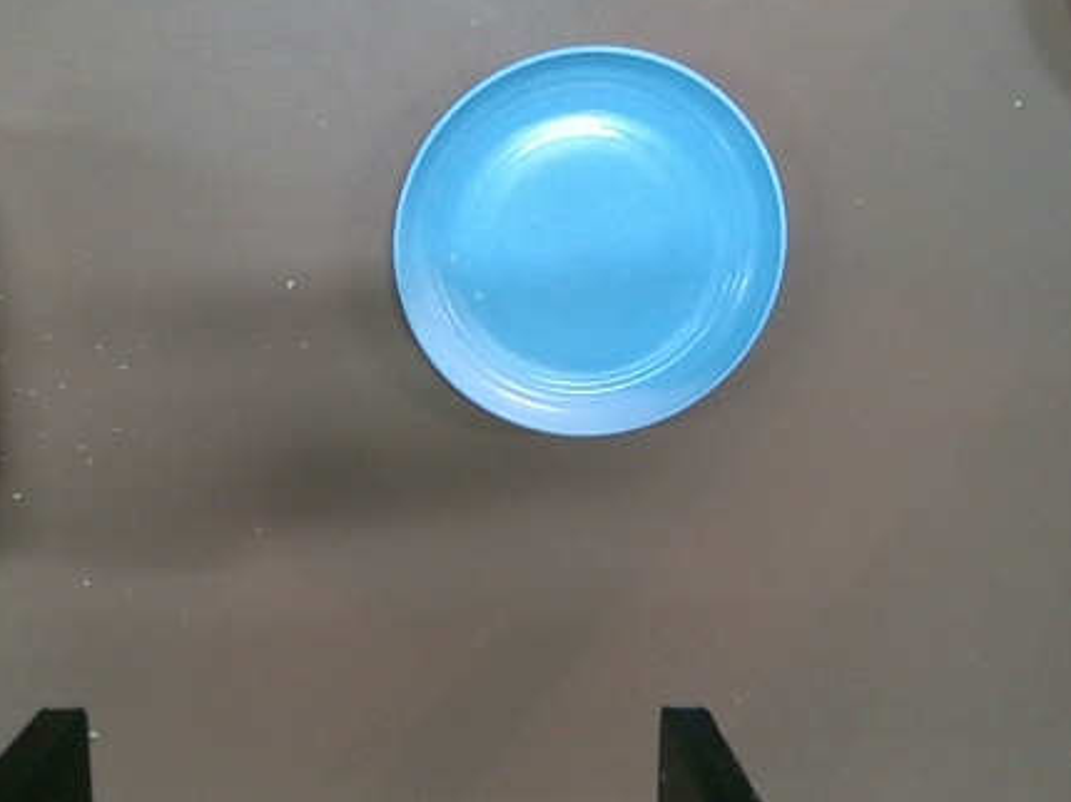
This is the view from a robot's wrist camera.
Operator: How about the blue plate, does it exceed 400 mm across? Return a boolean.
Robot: false
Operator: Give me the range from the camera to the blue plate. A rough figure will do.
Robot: Close to 505 mm.
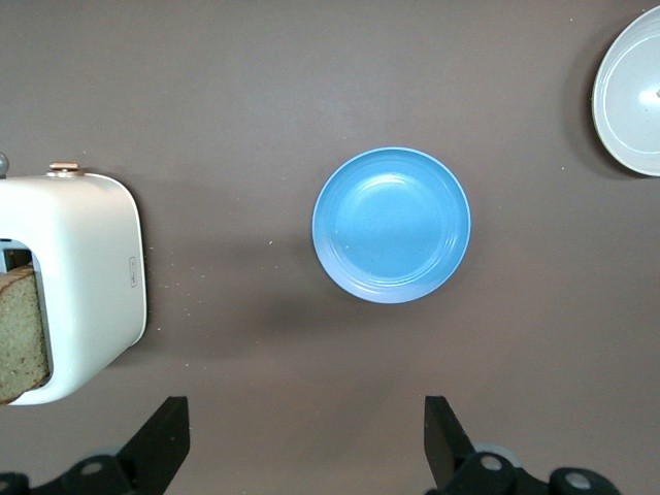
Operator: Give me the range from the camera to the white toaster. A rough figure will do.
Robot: Close to 376 mm.
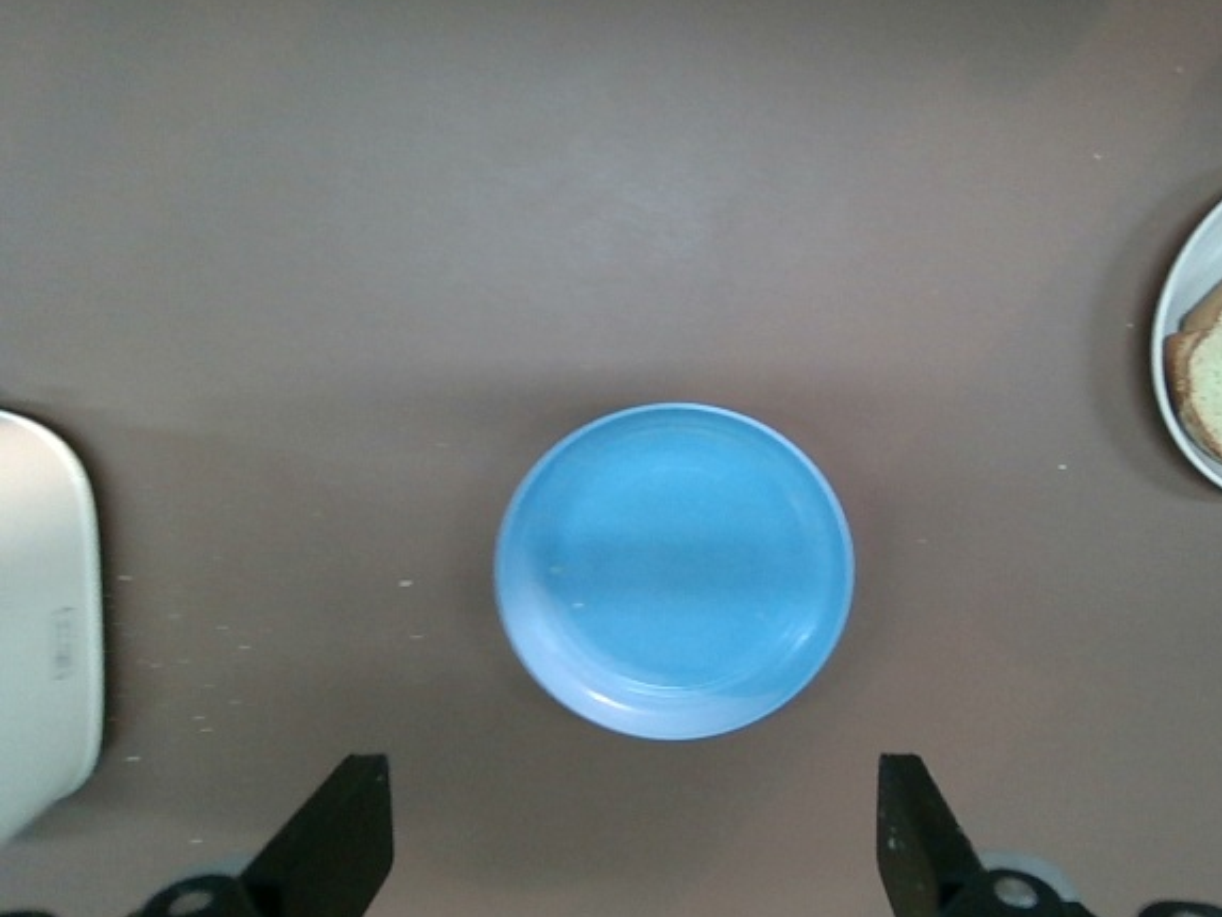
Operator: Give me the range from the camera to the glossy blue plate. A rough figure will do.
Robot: Close to 478 mm.
